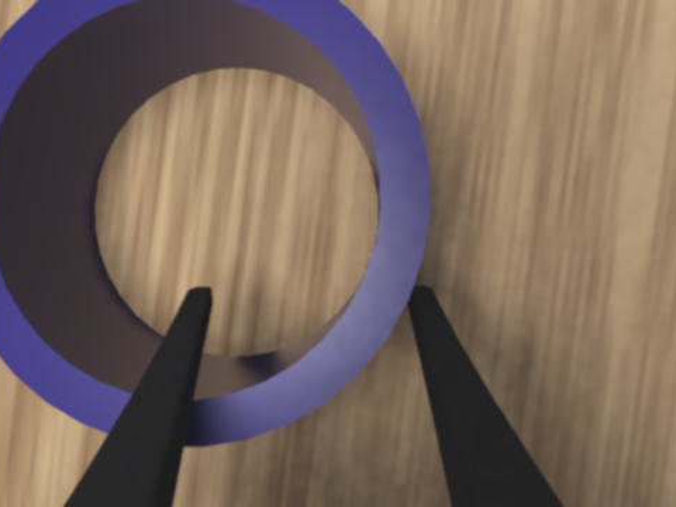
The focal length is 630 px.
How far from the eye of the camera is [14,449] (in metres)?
0.167

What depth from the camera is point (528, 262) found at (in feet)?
0.524

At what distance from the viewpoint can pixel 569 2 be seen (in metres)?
0.159

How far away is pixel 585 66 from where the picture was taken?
15.9cm

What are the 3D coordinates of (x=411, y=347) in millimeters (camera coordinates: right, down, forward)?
(19, 24, 161)

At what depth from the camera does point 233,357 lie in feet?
0.532

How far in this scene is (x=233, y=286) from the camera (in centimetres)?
16.4

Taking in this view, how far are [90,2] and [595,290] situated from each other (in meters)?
0.131

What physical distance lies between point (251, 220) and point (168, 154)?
0.094 ft

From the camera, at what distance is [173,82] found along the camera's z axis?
16.3cm

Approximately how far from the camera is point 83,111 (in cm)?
14.3

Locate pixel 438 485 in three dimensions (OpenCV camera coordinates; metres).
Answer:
(0.025, 0.059, 0.161)

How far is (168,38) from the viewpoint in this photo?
13.6 centimetres

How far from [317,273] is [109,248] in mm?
57

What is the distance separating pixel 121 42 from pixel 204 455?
0.105 meters

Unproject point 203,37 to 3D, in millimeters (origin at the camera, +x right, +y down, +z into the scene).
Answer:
(-30, -48, 139)

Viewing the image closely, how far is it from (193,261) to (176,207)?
0.015 meters
